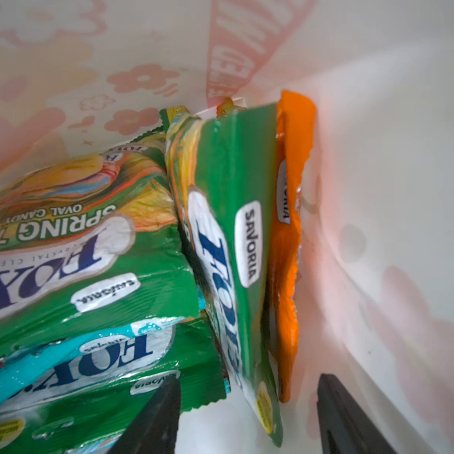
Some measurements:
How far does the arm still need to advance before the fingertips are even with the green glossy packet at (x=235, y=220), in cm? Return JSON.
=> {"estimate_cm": 1.9}
